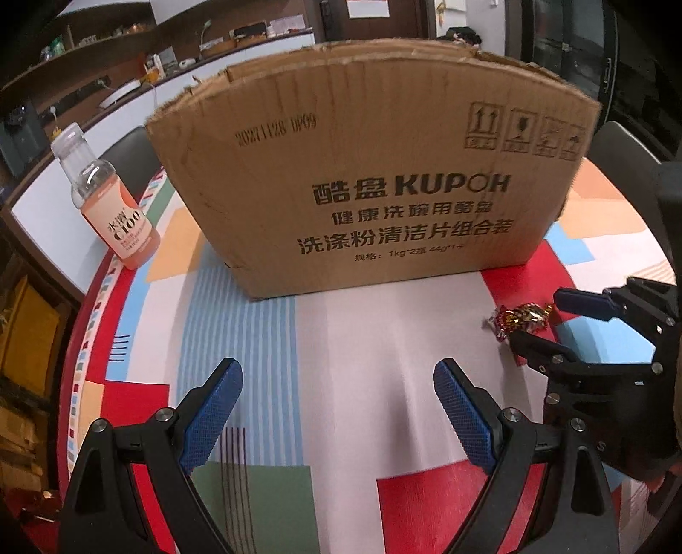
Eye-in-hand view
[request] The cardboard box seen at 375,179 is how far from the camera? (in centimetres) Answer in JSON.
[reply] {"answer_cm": 11.1}
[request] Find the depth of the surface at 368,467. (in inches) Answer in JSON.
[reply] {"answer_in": 4.9}
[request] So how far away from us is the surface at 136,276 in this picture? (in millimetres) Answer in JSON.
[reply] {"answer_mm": 243}
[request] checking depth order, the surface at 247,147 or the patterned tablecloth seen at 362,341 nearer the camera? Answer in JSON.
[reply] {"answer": "surface at 247,147"}
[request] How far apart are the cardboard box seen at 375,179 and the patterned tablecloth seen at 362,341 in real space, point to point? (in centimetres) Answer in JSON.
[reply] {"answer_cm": 10.2}
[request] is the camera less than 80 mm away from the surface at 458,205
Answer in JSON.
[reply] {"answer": false}
